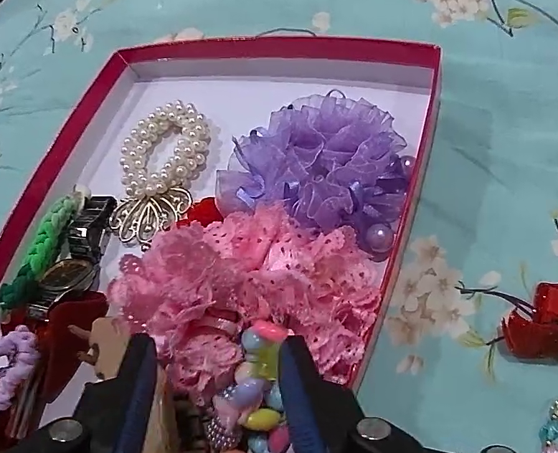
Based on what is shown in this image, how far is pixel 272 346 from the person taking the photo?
0.141 m

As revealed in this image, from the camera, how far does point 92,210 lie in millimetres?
226

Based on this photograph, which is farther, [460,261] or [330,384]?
[460,261]

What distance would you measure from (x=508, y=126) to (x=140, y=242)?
0.194 meters

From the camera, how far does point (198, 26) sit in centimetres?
27.4

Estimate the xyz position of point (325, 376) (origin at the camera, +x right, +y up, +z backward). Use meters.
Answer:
(0.016, -0.048, -0.136)

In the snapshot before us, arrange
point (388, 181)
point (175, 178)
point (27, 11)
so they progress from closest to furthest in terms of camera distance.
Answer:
point (388, 181)
point (175, 178)
point (27, 11)

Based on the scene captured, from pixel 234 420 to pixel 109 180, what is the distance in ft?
0.554

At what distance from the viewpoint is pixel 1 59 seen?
1.184 ft

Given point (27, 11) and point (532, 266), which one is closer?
point (532, 266)

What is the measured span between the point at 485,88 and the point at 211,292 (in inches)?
6.68

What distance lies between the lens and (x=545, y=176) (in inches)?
6.90

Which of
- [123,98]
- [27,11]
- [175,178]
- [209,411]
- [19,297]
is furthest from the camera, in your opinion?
[27,11]

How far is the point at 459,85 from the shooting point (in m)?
0.207

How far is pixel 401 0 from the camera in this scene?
0.231 meters

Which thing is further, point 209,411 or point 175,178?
point 175,178

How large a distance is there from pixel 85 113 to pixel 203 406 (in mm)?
201

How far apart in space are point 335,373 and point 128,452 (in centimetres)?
7.6

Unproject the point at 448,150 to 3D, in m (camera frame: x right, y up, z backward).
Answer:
(0.081, 0.035, -0.197)

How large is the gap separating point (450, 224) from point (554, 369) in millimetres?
75

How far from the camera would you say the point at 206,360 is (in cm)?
13.8

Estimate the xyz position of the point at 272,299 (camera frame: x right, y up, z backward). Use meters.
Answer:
(-0.002, -0.023, -0.142)

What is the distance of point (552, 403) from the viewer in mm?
132
